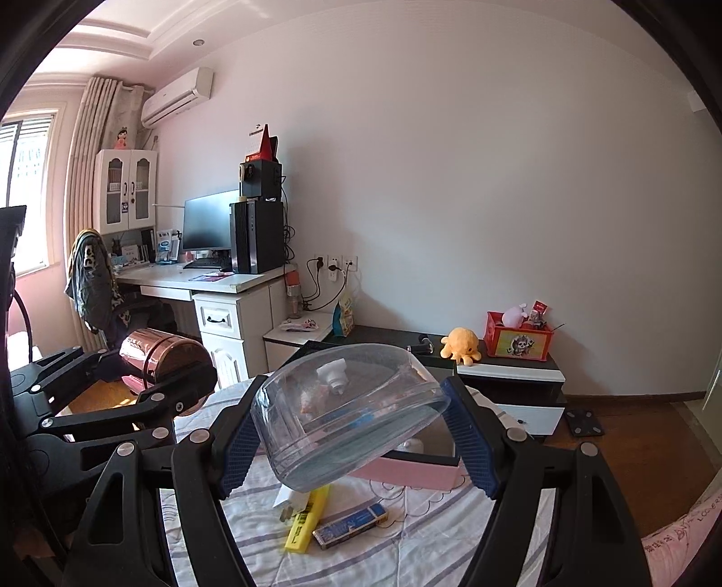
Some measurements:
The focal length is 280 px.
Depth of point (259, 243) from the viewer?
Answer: Point (259, 243) sits about 130.0 centimetres away.
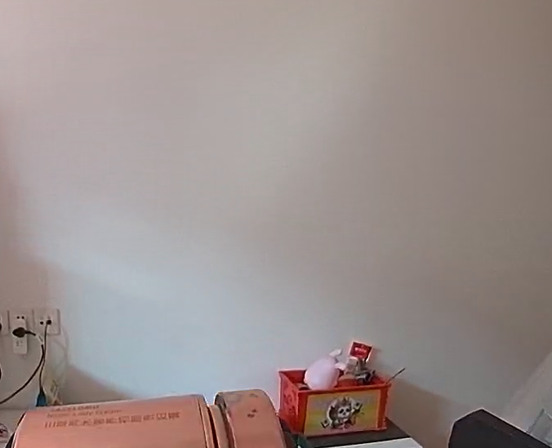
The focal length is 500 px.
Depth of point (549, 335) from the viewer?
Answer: Point (549, 335) sits about 204.3 centimetres away.
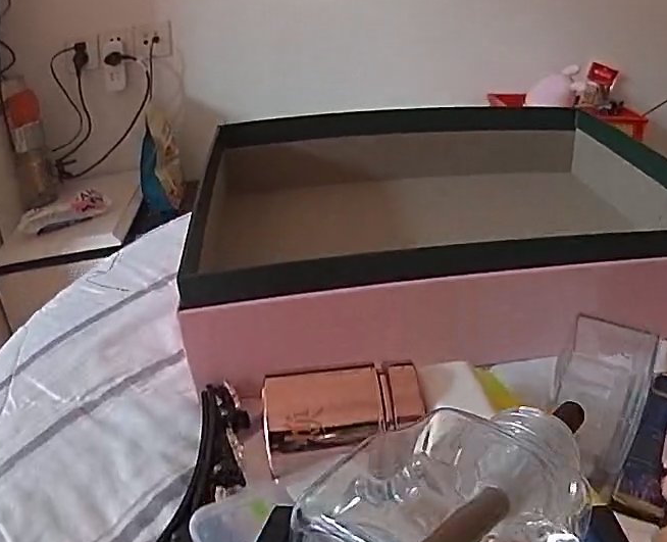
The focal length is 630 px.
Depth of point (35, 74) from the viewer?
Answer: Point (35, 74) sits about 130.6 centimetres away.
